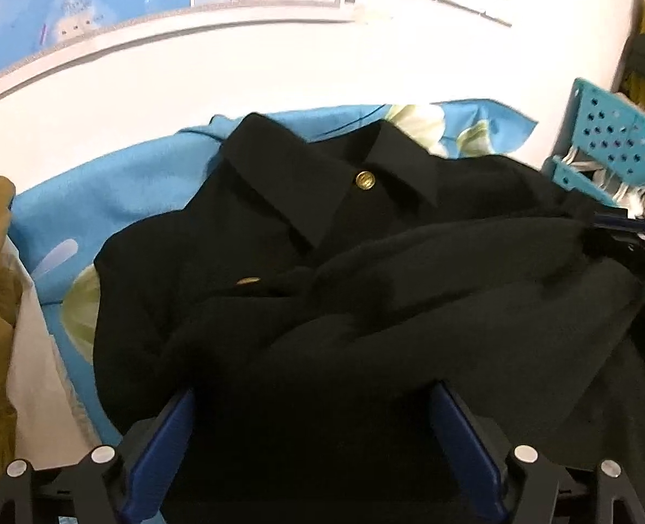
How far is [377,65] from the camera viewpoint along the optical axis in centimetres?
30.8

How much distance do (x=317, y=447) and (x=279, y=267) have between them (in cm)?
11.1

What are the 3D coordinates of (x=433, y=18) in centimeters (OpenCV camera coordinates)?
(12.5, -27.8, 28.7)

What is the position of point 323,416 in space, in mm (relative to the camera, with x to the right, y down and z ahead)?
(1, 51, 101)

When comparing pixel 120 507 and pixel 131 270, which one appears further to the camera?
pixel 131 270

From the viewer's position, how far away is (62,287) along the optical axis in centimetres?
19.1

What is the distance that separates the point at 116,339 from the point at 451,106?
0.443 metres

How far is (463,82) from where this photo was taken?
37.4cm

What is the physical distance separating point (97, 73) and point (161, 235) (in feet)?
0.487

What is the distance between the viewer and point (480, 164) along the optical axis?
292mm

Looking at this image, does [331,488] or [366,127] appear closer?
[331,488]

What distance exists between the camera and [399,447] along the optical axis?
0.320 ft

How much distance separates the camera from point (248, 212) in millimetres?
213

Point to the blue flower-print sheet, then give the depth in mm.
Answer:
(55, 227), 213 mm

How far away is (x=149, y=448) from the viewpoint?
0.069 metres

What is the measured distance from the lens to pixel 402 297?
128 mm

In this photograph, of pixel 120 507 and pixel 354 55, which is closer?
pixel 120 507

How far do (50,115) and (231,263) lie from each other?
0.203 meters
